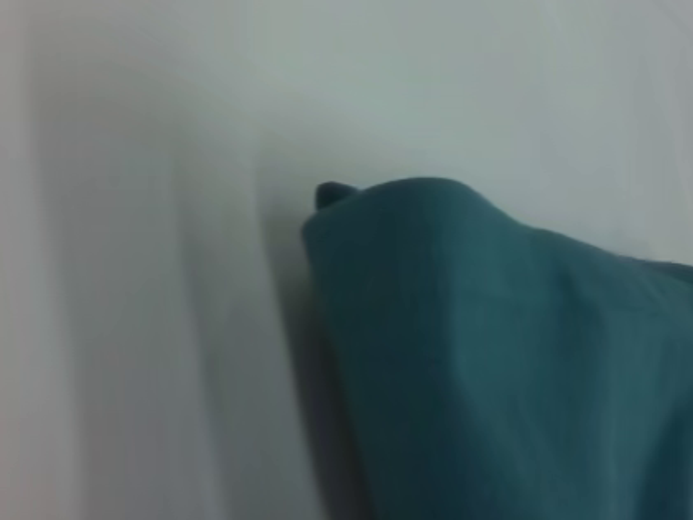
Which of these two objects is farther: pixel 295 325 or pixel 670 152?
pixel 670 152

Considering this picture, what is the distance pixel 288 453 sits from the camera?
21.7 centimetres

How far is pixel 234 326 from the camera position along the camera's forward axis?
0.213 meters

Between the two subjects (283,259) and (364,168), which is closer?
(283,259)

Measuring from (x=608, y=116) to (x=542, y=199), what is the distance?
0.339 ft

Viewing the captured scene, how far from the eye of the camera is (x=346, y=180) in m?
0.264

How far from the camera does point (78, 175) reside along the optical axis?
188 millimetres

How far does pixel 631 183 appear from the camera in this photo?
44.9 cm

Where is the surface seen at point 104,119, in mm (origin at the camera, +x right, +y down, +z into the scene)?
(-48, -28, 197)

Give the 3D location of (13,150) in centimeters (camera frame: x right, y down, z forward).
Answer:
(-5.9, -2.0, 17.7)

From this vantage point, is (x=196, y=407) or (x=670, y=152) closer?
(x=196, y=407)

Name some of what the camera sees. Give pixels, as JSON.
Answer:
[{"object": "shirt", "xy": [552, 417]}]

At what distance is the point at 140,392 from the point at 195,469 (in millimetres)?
20

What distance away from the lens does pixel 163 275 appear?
20.0 cm

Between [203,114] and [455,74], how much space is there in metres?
0.134

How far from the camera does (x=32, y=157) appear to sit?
0.180 meters

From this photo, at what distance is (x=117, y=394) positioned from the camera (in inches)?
7.19
